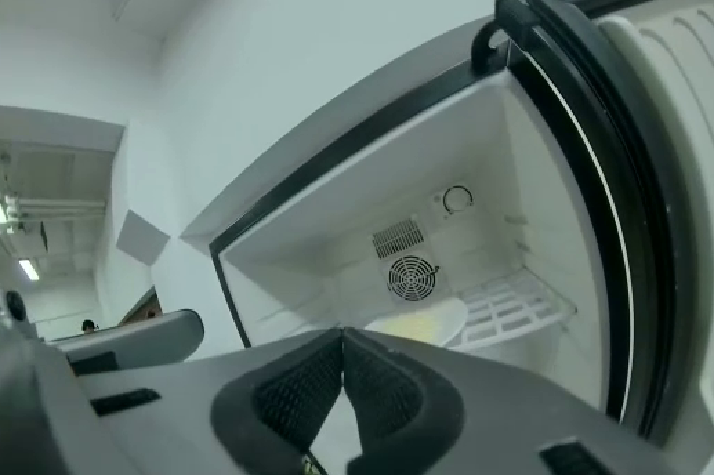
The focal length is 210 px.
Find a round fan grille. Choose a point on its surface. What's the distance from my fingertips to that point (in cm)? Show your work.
Where the fingertips would meet: at (331, 327), depth ≈ 10.7 cm
Round fan grille: at (413, 276), depth ≈ 33.9 cm
Forward = object depth − fingertip depth = 33.9 − 10.7 = 23.2 cm
Right of the fingertips ≈ 12.4 cm
Down from the fingertips ≈ 2.7 cm
Straight-line distance = √(forward² + right² + down²) = √(23.2² + 12.4² + 2.7²) = 26.4 cm
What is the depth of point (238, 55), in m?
0.53
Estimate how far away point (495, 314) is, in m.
0.18
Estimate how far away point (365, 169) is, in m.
0.17
